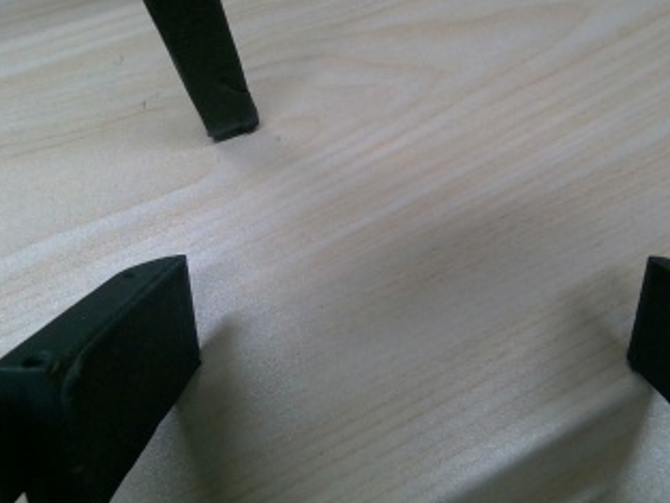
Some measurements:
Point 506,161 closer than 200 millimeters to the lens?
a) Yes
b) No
a) Yes
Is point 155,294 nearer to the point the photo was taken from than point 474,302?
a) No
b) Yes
b) Yes
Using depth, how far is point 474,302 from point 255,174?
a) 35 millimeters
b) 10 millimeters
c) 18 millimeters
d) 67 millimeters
d) 67 millimeters
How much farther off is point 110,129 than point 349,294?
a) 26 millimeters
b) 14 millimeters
a) 26 millimeters
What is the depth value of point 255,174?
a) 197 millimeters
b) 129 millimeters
b) 129 millimeters
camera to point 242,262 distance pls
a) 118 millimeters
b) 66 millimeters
a) 118 millimeters
